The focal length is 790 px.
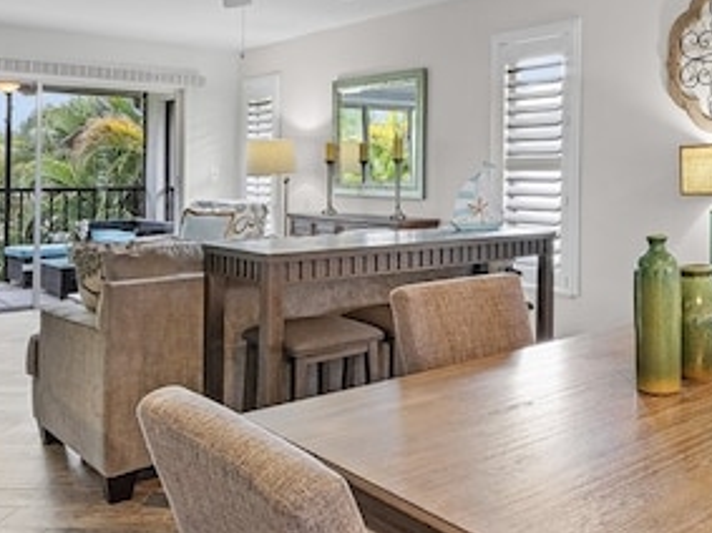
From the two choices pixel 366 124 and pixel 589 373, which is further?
pixel 366 124

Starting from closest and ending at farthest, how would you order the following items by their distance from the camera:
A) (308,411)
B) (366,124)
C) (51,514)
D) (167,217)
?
(308,411) → (51,514) → (366,124) → (167,217)

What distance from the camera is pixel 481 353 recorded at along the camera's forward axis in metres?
2.08

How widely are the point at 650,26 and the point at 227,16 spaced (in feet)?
11.6

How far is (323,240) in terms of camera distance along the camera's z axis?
3.29m

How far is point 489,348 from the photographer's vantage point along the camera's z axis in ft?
6.89

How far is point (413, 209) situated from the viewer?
575 cm

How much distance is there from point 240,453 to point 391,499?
329 mm

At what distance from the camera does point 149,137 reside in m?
8.76

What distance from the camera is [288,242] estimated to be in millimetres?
3232

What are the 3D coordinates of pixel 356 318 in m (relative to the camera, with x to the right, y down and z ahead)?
(0.02, 0.23, 3.73)

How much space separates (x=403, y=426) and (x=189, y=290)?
75.5 inches

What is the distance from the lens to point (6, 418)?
4266mm

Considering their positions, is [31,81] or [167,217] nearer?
[31,81]

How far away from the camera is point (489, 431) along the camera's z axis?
1413mm

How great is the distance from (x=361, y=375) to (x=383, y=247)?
26.9 inches

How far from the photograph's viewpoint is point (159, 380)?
3210 mm

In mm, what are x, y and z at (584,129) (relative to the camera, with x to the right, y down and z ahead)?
(1313, -784, 4315)

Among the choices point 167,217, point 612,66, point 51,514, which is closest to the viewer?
point 51,514

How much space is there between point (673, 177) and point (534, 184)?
3.31 ft

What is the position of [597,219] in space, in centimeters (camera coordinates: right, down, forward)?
(137, -26, 429)

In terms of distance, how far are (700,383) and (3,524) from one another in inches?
95.6

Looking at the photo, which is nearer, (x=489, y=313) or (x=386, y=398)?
(x=386, y=398)
